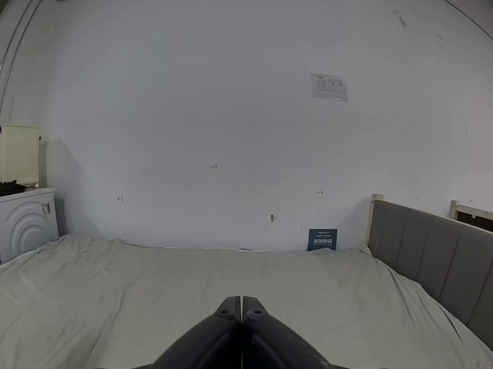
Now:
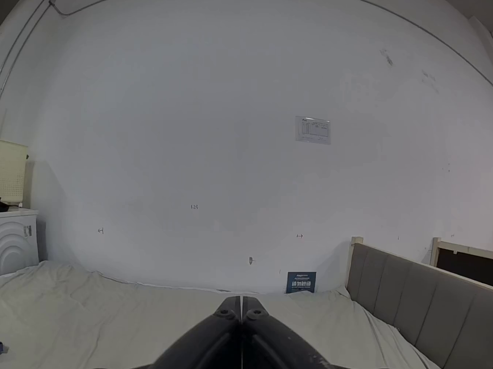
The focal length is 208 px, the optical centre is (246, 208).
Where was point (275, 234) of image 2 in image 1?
[295, 191]
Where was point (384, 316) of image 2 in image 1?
[407, 272]
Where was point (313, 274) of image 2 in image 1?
[334, 231]
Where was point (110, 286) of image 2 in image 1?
[132, 251]
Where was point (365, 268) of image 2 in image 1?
[386, 225]
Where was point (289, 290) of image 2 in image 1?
[310, 248]
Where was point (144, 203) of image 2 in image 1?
[162, 166]
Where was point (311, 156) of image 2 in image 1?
[328, 113]
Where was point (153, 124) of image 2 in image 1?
[166, 88]
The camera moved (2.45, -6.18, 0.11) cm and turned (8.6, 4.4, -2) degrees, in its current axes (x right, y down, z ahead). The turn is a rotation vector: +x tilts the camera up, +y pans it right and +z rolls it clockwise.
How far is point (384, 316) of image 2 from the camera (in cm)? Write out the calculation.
Same point in image 1: (407, 272)
Lens distortion: too large to triangulate
Estimated depth ≈ 66.3 cm
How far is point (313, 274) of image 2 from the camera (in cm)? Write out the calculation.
Same point in image 1: (334, 231)
Lens distortion: too large to triangulate
Estimated depth ≈ 117.8 cm
